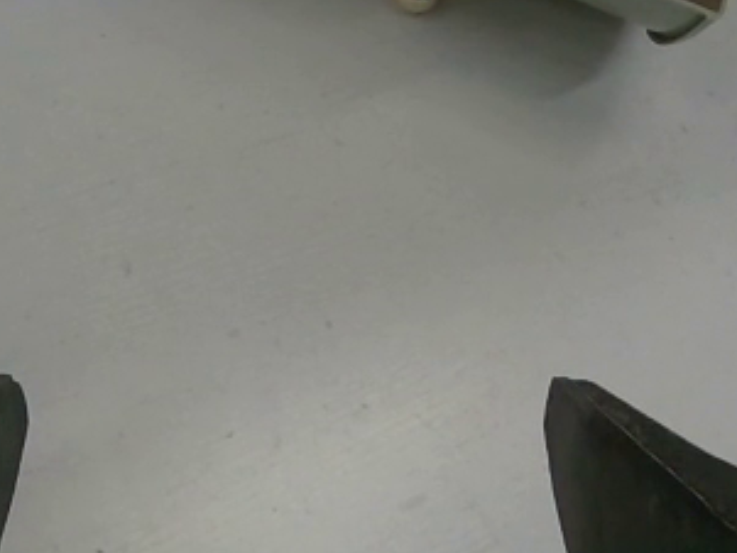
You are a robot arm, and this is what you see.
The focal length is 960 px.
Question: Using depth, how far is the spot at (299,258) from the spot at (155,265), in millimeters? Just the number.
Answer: 63

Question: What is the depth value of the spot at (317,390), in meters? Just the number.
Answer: 0.402

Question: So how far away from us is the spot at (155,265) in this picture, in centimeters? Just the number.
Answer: 40.8

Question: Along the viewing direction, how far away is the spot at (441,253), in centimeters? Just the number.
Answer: 44.1

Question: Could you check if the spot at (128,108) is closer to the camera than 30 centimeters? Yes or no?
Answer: No

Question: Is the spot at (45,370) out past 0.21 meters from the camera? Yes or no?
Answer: Yes

